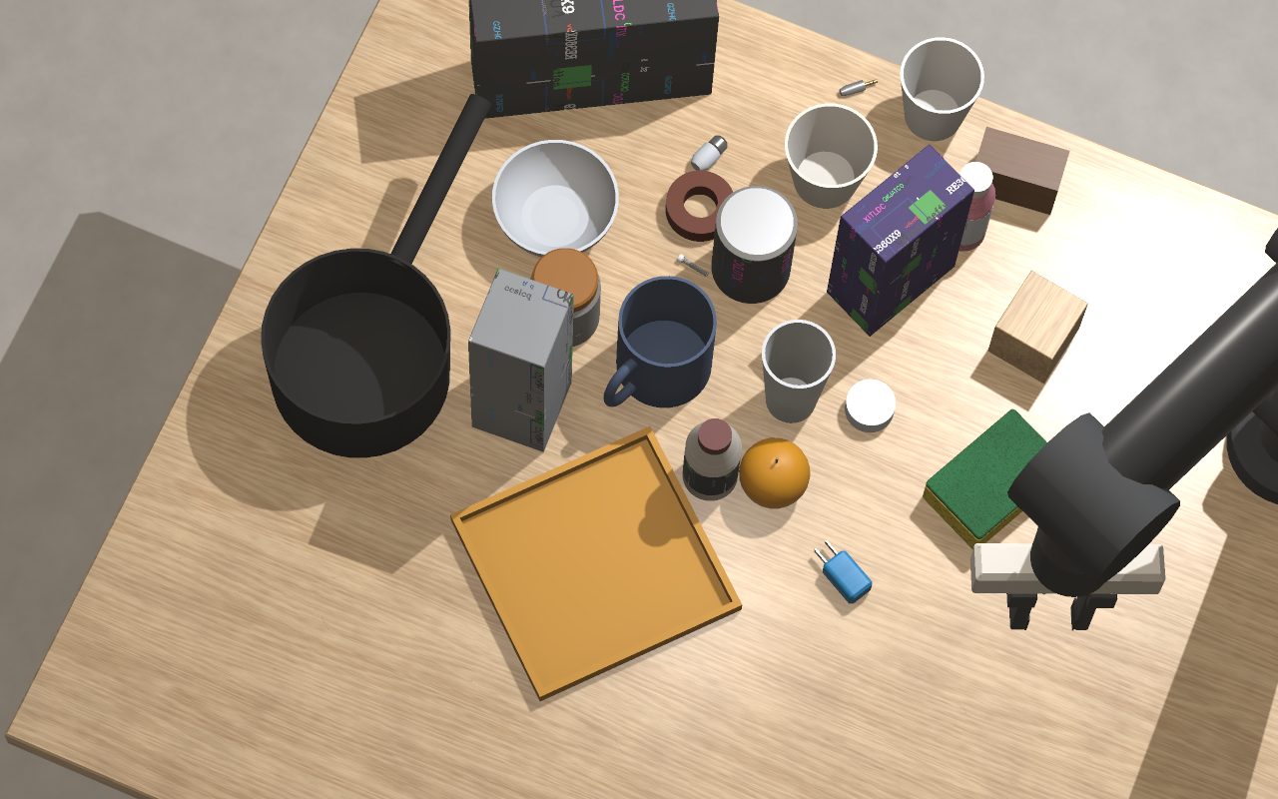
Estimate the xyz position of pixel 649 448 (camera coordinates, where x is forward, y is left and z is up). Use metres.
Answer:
(3.485, -0.010, -0.045)

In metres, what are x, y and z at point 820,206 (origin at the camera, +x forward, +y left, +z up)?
(3.572, -0.170, 0.181)

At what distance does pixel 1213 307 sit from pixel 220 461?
931 millimetres

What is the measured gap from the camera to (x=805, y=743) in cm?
339.2

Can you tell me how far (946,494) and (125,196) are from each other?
4.119ft

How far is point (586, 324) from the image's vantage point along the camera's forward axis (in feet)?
11.416

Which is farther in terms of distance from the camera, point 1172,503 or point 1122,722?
point 1122,722

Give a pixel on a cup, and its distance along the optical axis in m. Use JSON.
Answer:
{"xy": [940, 86], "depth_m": 3.615}

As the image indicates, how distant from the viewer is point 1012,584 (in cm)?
307.8

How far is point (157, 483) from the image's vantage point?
346.4 centimetres

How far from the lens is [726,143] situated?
358.4 cm

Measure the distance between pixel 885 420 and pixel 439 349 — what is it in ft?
1.360

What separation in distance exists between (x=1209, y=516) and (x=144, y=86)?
1.467m

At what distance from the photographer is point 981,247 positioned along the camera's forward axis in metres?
3.569

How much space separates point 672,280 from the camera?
11.284 feet

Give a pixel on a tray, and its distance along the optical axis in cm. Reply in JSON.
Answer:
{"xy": [595, 563], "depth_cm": 344.4}

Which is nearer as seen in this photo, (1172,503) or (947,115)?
(1172,503)

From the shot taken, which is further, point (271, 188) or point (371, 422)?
point (271, 188)

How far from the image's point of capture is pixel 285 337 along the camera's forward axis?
138.36 inches
